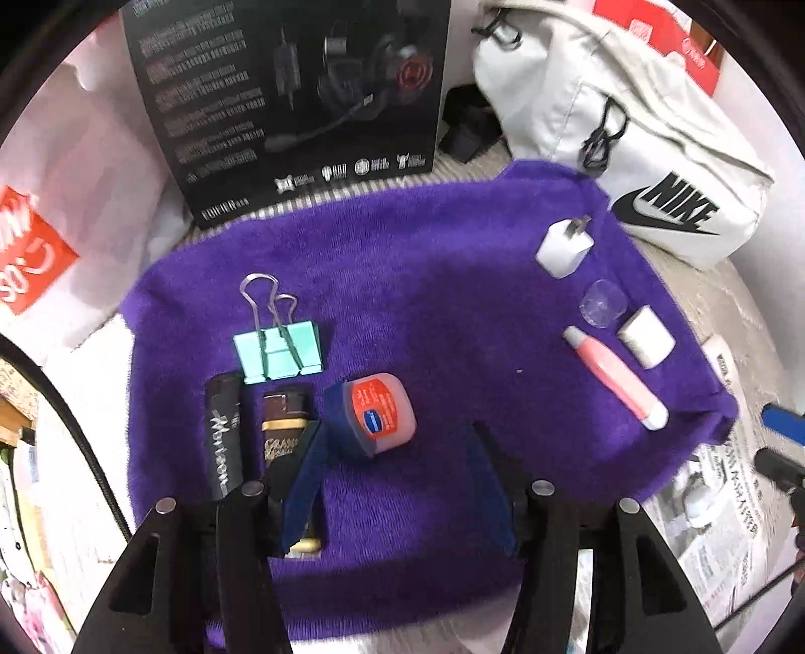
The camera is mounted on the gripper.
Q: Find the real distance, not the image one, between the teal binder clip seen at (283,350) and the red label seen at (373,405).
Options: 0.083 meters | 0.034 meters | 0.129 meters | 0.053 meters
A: 0.053 meters
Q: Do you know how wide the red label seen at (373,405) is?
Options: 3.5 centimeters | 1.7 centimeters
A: 1.7 centimeters
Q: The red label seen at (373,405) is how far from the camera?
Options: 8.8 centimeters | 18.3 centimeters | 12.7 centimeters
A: 12.7 centimeters
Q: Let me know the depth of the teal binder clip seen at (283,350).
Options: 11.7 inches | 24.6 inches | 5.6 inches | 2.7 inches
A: 5.6 inches
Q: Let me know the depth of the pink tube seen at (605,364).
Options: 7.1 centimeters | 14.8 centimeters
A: 14.8 centimeters
